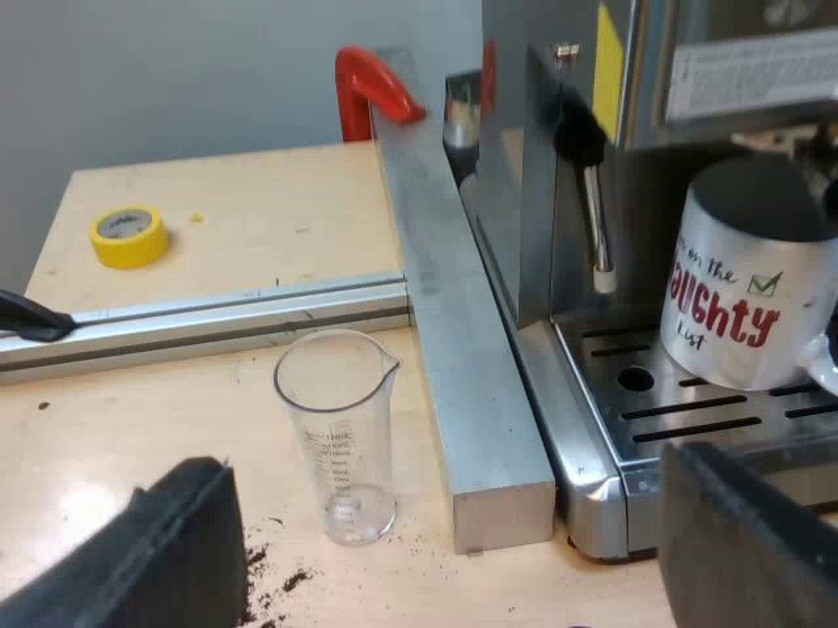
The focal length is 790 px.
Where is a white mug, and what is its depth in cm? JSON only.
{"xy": [752, 288], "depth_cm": 37.0}
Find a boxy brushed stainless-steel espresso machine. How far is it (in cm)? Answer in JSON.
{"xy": [690, 84], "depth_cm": 26.2}
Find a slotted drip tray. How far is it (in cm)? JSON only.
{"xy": [650, 402], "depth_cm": 41.4}
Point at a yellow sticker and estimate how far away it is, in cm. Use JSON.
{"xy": [609, 49], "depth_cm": 27.0}
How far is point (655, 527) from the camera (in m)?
0.389
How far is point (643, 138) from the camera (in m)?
0.272
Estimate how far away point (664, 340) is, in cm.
43.8
